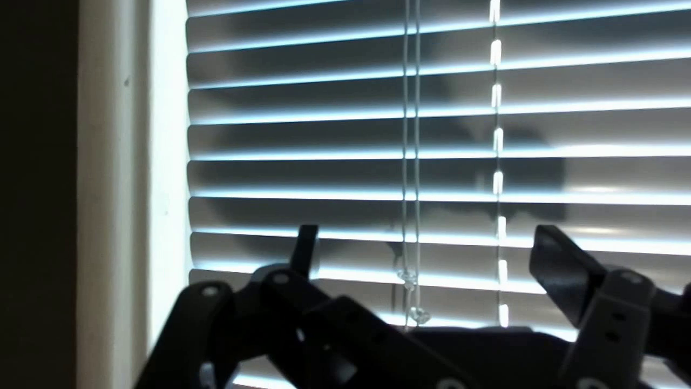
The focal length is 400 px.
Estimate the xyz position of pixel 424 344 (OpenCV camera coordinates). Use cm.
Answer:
(1.7, 3.2, 8.6)

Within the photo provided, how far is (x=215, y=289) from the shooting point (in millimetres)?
107

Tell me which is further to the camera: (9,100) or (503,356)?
(9,100)

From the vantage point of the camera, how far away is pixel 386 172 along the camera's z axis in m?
0.253

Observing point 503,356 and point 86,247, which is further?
point 86,247

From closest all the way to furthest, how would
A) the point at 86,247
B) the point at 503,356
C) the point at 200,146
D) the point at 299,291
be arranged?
1. the point at 503,356
2. the point at 299,291
3. the point at 86,247
4. the point at 200,146

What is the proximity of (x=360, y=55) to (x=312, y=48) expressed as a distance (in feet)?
0.109

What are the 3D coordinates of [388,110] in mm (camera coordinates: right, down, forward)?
(26, -54, 250)

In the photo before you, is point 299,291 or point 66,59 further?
point 66,59

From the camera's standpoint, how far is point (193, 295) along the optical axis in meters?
0.105

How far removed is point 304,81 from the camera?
26.4 centimetres

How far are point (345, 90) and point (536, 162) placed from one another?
124mm

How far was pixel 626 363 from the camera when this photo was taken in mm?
75

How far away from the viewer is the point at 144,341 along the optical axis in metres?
0.245

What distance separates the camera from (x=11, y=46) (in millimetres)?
261

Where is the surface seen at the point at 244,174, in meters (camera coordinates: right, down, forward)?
(-0.073, -0.015, 0.279)

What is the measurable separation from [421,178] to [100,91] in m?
0.203

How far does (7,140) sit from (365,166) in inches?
9.50

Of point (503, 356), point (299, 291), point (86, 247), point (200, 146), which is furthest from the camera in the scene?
point (200, 146)

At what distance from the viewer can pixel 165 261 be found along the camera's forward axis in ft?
0.850

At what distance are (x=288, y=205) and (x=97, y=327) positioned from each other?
0.134 metres

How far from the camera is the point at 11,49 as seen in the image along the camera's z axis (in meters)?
0.261

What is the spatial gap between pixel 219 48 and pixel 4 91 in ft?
0.471
